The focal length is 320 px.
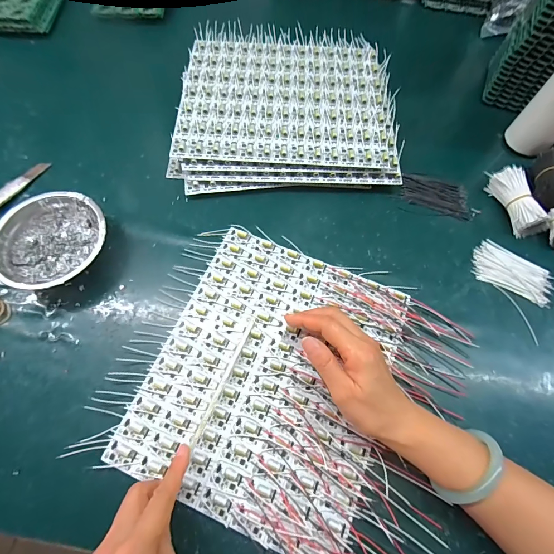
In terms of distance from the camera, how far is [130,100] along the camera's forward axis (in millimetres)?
544

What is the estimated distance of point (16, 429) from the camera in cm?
33.1

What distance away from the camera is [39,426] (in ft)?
1.10

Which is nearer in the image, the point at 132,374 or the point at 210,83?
the point at 132,374

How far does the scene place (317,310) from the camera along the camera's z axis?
33.5 centimetres

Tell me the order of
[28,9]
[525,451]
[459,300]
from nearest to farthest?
[525,451], [459,300], [28,9]

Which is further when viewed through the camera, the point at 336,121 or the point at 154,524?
the point at 336,121

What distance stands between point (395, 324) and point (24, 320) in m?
0.43

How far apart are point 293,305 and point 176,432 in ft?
0.60

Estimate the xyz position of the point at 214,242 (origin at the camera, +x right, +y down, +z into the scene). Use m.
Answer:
(-0.081, -0.045, 0.417)

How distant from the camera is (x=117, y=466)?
31.8 cm

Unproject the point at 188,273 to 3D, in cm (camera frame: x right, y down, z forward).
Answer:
(-10.9, -0.4, 39.8)

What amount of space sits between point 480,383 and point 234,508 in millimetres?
286

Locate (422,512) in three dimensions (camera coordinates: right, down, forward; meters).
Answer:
(0.138, 0.223, 0.306)

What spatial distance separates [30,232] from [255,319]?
30.6 cm

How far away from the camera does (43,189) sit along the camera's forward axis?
0.45m

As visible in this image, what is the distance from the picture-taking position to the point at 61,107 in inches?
20.23

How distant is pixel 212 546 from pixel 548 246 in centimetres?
52.3

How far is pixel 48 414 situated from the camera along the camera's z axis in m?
0.34

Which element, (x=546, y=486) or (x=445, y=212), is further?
(x=445, y=212)

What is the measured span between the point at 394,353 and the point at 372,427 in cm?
10.7

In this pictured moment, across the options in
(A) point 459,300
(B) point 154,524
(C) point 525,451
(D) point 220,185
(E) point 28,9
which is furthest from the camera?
(E) point 28,9

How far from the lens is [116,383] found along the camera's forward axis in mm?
348
